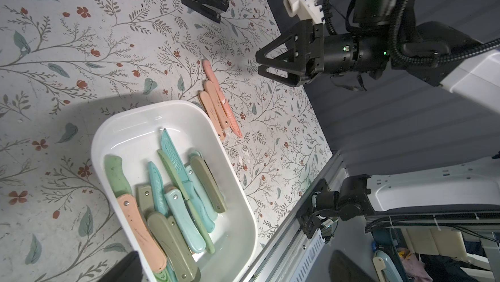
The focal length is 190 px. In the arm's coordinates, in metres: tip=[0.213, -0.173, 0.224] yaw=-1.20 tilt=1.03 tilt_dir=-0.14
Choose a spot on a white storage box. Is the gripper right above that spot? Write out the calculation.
White storage box: pixel (127, 136)
Where the gripper would land: (137, 244)
Offset right in the image ≈ -0.030 m
Offset up in the image ≈ 0.130 m
Image right, in the arm's axes = (cos(yaw), sin(yaw)) = (cos(-1.20), sin(-1.20)) = (0.362, -0.932)
Image up, in the arm's axes = (-sin(yaw), cos(yaw)) = (0.932, 0.362)
Move = offset right × image right + offset up × image up = -0.030 × (0.362, -0.932) + 0.130 × (0.932, 0.362) = (0.110, 0.075) m
New position = tip + move = (0.213, -0.173) + (0.110, 0.075) = (0.323, -0.098) m
Length of the move = √(0.110² + 0.075²) = 0.133 m
Lined up (within 0.02 m)? 0.133 ≥ 0.02, so no
